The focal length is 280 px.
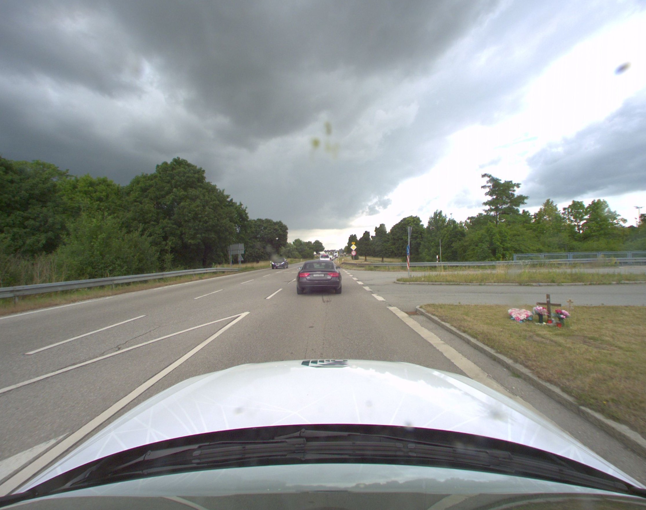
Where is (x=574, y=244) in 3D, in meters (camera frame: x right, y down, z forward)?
(31.68, -1.35, 35.92)

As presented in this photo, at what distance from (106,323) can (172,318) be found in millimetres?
1450

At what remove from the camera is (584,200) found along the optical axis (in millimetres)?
39036

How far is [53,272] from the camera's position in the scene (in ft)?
41.8

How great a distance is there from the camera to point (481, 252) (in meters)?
26.6

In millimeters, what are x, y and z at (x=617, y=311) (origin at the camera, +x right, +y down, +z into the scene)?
(6935, 1313, 6714)

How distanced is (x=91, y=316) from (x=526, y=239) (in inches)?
1245

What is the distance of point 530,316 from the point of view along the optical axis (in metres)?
6.17

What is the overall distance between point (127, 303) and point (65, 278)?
556cm

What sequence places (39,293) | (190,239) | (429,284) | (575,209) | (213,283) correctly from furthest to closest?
(575,209), (190,239), (213,283), (429,284), (39,293)

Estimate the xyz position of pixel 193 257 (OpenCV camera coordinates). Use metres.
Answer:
(-13.88, 0.22, 30.08)

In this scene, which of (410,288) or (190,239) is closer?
(410,288)

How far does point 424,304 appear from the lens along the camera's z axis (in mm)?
7932

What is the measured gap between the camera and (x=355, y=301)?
950 cm

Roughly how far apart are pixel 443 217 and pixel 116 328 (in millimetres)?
46057

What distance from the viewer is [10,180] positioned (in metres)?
20.0

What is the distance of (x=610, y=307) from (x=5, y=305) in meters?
16.7

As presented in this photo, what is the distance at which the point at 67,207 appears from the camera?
29.6m

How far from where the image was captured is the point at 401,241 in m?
54.9

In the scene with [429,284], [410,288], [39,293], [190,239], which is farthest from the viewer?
[190,239]

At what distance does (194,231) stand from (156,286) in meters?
12.0

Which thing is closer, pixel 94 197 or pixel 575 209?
pixel 94 197

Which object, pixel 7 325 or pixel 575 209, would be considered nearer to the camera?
pixel 7 325
